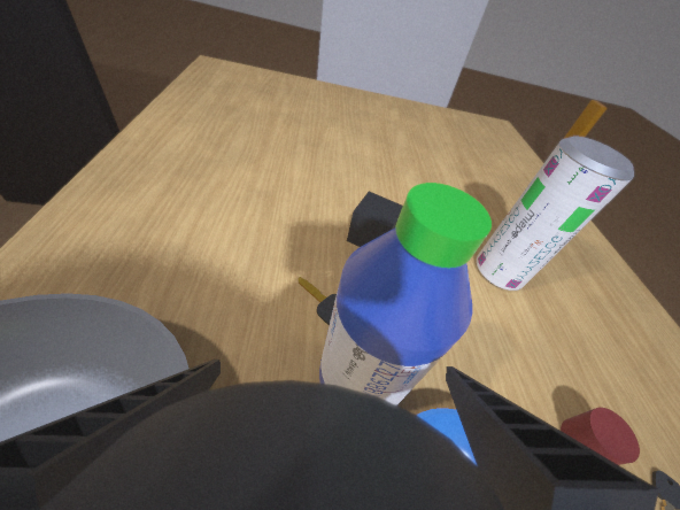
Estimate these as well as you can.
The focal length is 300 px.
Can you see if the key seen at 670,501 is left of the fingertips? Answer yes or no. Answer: no
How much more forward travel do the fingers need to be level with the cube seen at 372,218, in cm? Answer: 14.6
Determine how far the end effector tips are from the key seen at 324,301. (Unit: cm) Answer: 11.3
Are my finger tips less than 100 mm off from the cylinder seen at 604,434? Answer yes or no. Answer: no
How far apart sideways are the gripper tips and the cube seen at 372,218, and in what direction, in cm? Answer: right: 2.1
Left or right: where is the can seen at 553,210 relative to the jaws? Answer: right
